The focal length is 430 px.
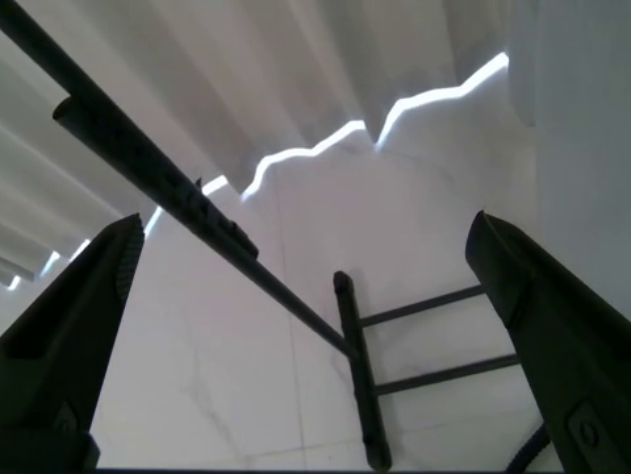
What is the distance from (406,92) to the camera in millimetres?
1159

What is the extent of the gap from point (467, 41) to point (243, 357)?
0.92 metres

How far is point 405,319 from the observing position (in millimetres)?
913

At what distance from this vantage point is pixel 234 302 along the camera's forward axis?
1090mm

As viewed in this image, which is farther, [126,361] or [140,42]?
[126,361]

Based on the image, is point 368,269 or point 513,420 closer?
point 513,420

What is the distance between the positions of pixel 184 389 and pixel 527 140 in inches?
38.75

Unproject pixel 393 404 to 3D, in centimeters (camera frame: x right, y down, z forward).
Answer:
(14.6, 32.1, 83.6)

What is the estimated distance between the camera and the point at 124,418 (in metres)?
1.04

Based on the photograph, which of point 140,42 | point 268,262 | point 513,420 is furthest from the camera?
point 268,262

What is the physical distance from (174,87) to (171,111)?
5.7 cm

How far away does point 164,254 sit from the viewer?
127.3cm

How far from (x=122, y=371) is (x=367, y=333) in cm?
67.8

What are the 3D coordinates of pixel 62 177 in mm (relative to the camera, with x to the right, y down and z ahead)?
(-732, -173, 1166)

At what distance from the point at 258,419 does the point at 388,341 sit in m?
0.33

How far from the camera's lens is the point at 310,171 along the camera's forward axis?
120.7 centimetres

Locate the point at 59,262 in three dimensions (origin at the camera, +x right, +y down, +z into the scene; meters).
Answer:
(-0.915, 0.092, 1.441)

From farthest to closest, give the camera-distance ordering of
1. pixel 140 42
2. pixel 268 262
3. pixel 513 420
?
pixel 268 262
pixel 140 42
pixel 513 420

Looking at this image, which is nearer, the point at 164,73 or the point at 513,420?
the point at 513,420

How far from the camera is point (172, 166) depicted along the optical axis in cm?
42.0

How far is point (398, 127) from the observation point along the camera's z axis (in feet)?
3.80

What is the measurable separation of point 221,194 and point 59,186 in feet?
1.56

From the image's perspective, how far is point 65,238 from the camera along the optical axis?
4.494ft
